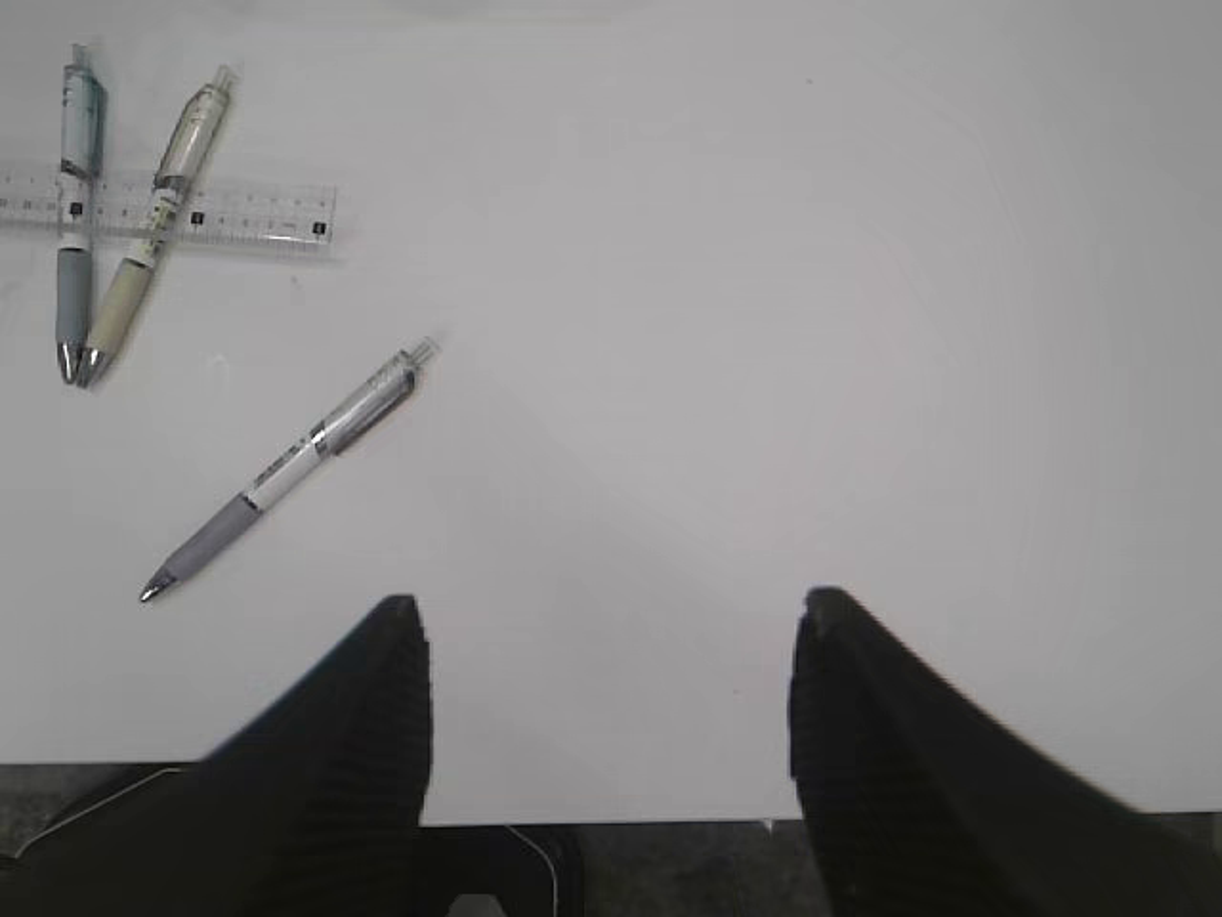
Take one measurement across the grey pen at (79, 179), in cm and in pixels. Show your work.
Physical size ≈ 14.8 cm
Edges: (68, 383), (86, 51)
Apparent size = √((86 - 68)² + (383 - 51)²) = 332 px
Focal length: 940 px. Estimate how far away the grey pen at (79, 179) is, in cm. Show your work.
Distance = focal length · physical size / apparent size = 940 · 14.8 / 332 = 41.9 cm
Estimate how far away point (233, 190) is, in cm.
39.6
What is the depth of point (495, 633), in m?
0.37
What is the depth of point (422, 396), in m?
0.39
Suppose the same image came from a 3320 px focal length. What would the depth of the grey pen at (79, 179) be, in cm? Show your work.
Distance = focal length · physical size / apparent size = 3320 · 14.8 / 332 = 148.0 cm
